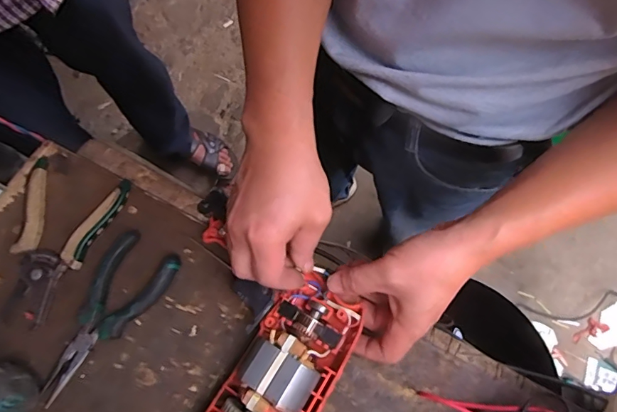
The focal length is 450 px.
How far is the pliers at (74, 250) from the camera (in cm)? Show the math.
Opposite edges: (48, 158), (4, 321)
Real size parallel to the image plane ≈ 16.2 cm
Apparent size = √((48 − 4)² + (321 − 158)²) = 169 px
Depth = focal length × real size ÷ apparent size = 450 × 16.2 ÷ 169 = 43.1 cm
